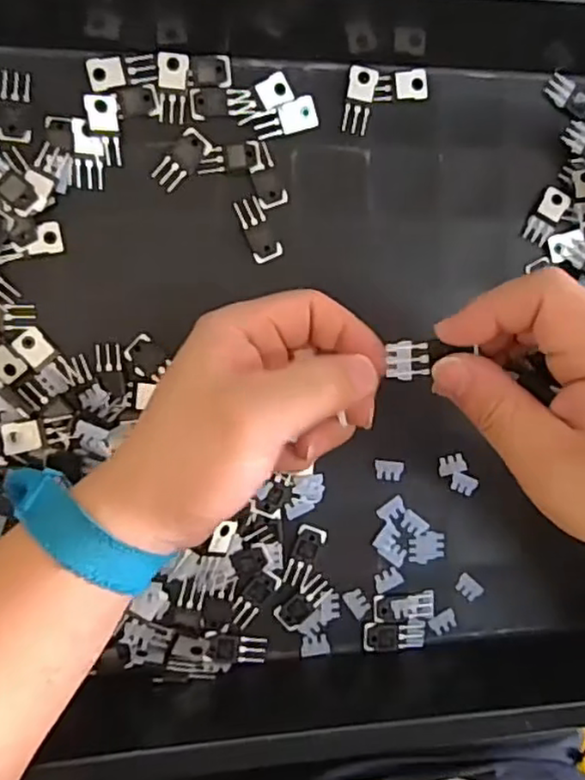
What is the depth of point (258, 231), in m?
0.355
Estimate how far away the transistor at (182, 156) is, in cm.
35.0
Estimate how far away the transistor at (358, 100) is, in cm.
36.1
